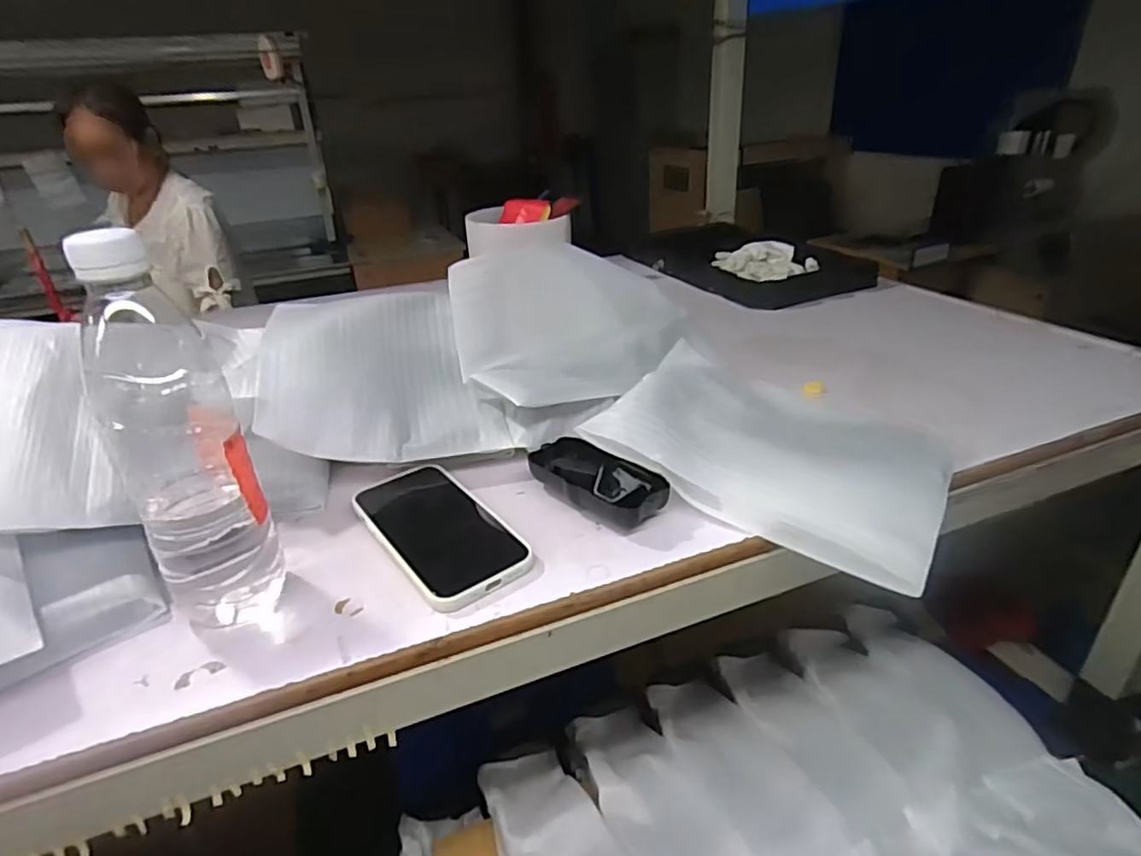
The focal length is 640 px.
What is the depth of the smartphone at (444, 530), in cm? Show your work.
Edge pixels: (396, 474), (493, 593)
Real size across the line of sight ≈ 10.8 cm
Apparent size = √((493 − 396)² + (593 − 474)²) = 154 px
Depth = focal length × real size ÷ apparent size = 640 × 10.8 ÷ 154 = 44.9 cm
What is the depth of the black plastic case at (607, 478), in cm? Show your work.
Edge pixels: (529, 453), (659, 511)
Real size across the line of sight ≈ 10.5 cm
Apparent size = √((659 − 529)² + (511 − 453)²) = 142 px
Depth = focal length × real size ÷ apparent size = 640 × 10.5 ÷ 142 = 47.3 cm
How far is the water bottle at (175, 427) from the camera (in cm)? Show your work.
Edge pixels: (101, 228), (238, 625)
Real size across the line of sight ≈ 23.7 cm
Apparent size = √((238 − 101)² + (625 − 228)²) = 420 px
Depth = focal length × real size ÷ apparent size = 640 × 23.7 ÷ 420 = 36.1 cm
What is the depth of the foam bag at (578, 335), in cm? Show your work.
Edge pixels: (452, 319), (682, 320)
Real size across the line of sight ≈ 20.3 cm
Apparent size = √((682 − 452)² + (320 − 319)²) = 230 px
Depth = focal length × real size ÷ apparent size = 640 × 20.3 ÷ 230 = 56.5 cm
